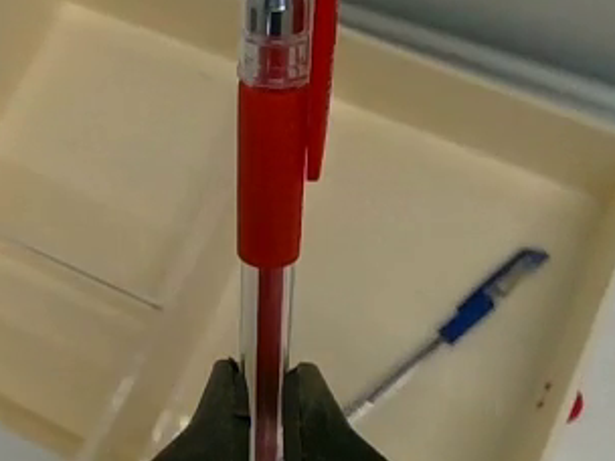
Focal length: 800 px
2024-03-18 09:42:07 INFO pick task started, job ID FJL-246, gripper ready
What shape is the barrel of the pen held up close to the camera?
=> It is a long, thin cylinder.
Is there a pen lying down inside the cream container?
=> Yes, there is a pen lying in it.
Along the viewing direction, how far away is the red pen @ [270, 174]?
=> 109 mm or so.
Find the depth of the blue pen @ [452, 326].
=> Somewhere near 374 mm.
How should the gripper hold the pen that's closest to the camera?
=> Gently, around its barrel.
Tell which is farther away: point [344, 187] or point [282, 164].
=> Point [344, 187] sits farther back.
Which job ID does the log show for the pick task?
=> The job ID in the log is FJL-246.
